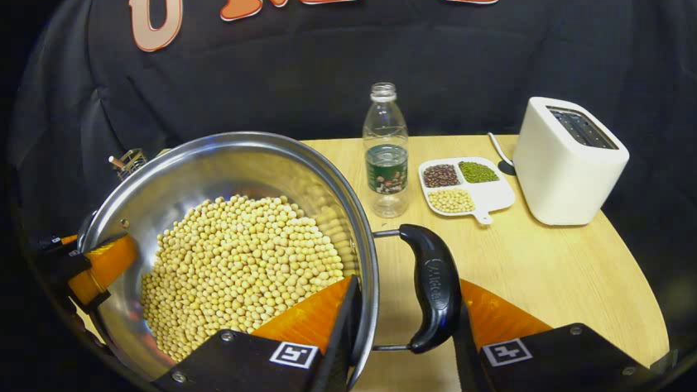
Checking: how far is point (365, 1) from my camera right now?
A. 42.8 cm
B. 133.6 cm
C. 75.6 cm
A
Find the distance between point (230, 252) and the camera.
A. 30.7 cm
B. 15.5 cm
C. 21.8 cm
C
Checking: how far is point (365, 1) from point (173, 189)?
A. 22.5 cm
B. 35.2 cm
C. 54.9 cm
C
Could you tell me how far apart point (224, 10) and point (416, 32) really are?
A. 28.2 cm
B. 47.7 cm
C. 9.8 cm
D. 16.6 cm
B
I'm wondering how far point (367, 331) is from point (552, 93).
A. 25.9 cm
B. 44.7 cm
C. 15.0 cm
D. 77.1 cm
D
